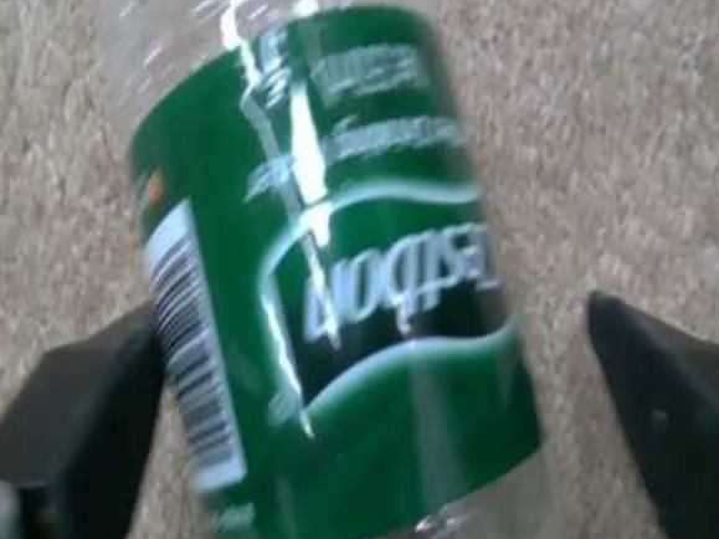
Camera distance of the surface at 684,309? I'd estimate 145 millimeters.
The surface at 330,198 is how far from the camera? I'd say 96 millimeters.
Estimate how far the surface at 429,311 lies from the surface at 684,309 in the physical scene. ~82 millimeters
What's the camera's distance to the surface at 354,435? About 92 millimeters.
